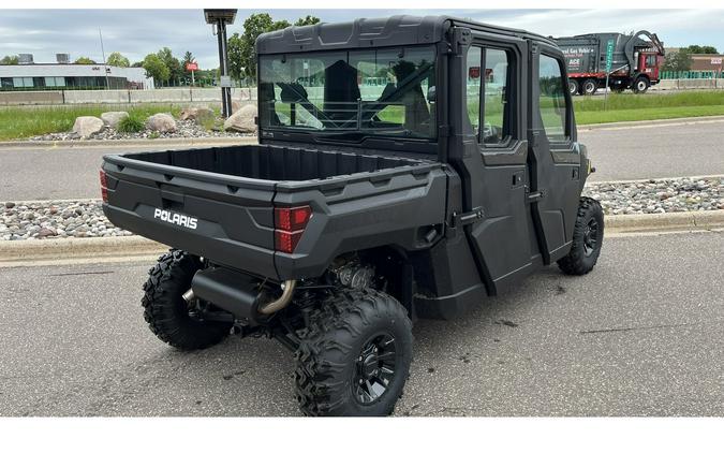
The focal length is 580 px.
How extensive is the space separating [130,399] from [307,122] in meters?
2.25

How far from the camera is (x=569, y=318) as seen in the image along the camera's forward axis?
450 cm

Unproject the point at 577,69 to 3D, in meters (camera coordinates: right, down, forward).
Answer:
(13.01, -9.48, 35.03)

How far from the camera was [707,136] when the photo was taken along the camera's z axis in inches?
572

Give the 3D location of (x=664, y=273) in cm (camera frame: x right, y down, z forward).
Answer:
(283, 44, 544)

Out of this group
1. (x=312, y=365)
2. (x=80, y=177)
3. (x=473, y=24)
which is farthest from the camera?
(x=80, y=177)

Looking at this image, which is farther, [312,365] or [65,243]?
[65,243]

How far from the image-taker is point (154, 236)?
3.29m

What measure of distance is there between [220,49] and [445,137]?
15.9 meters

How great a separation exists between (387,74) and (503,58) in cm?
84

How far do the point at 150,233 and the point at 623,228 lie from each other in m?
5.69

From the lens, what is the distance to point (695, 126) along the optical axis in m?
17.0

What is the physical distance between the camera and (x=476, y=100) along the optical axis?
3.70 m

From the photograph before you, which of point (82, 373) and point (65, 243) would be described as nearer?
point (82, 373)

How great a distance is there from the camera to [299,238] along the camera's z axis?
2621mm

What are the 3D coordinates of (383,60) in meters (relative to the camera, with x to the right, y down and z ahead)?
(0.14, -1.08, 3.80)

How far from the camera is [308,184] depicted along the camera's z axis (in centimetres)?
263

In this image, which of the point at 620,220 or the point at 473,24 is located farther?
the point at 620,220

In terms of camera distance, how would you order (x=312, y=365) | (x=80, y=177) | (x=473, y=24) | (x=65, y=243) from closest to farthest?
1. (x=312, y=365)
2. (x=473, y=24)
3. (x=65, y=243)
4. (x=80, y=177)

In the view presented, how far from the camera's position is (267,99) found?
15.1ft

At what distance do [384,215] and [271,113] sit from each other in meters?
2.02

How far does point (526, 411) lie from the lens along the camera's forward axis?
3230 millimetres

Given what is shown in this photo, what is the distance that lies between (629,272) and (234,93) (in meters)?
37.3
